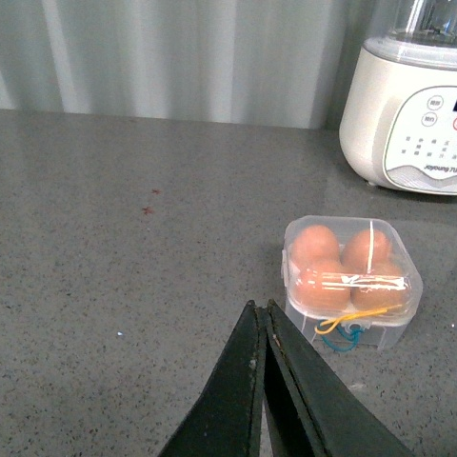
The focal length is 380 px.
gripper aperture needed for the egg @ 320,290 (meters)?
Roughly 0.040 m.
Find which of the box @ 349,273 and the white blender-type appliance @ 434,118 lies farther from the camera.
The white blender-type appliance is the farther one.
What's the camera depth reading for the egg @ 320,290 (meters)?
It's about 0.286 m away.
